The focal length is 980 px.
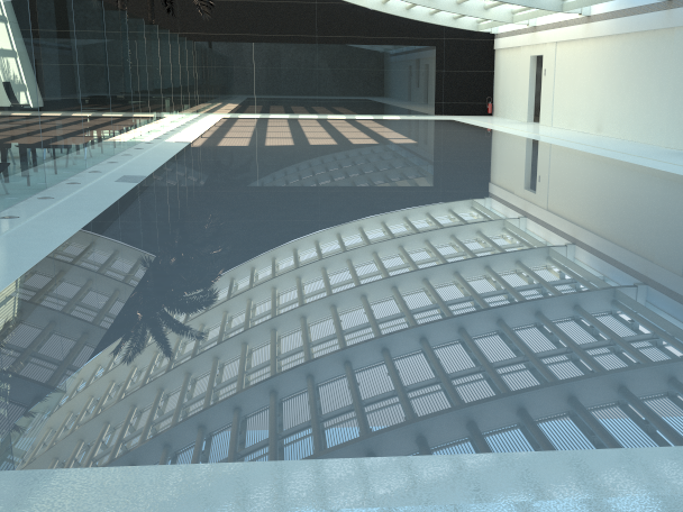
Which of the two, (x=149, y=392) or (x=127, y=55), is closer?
(x=149, y=392)

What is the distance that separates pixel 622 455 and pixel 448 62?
3824 centimetres

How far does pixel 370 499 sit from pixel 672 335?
3092mm

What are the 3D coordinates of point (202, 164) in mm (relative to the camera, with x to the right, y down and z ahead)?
(-2379, -1544, 17570)

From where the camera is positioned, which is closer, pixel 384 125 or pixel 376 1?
pixel 384 125

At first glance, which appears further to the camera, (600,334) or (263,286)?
(263,286)

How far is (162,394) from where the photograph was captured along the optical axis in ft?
15.6

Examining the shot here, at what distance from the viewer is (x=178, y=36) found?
32174 mm

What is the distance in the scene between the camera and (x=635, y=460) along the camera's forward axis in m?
3.81

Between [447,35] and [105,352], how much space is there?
1454 inches

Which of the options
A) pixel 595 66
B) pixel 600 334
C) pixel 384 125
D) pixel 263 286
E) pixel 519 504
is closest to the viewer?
pixel 519 504

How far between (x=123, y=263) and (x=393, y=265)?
7.25 ft

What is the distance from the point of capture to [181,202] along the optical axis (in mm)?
12226

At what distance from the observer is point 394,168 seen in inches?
671

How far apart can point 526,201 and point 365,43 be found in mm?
29201

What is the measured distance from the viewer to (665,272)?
25.8ft

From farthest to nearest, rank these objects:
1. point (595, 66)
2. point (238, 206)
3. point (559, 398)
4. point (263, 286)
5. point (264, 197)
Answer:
1. point (595, 66)
2. point (264, 197)
3. point (238, 206)
4. point (263, 286)
5. point (559, 398)

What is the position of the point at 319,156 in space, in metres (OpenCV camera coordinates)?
(-0.40, -1.90, 19.58)

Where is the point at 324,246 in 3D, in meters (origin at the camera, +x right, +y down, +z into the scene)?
(-0.15, -0.08, 9.07)

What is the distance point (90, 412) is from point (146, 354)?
99 cm

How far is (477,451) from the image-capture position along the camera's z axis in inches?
156

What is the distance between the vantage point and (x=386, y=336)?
5841 mm

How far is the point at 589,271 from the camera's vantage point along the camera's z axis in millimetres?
7895
